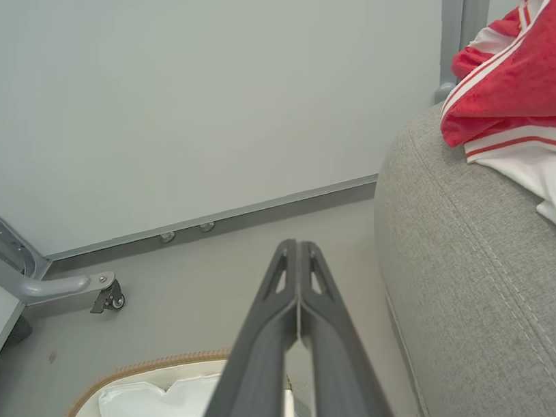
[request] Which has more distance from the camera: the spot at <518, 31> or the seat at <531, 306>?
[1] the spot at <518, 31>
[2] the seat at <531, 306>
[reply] [1]
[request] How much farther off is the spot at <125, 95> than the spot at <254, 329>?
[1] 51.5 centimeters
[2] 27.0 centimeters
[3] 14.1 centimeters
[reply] [1]
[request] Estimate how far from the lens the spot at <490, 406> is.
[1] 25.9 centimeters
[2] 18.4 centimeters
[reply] [2]
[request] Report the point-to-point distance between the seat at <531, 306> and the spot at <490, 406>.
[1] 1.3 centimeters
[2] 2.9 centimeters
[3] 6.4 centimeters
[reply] [3]
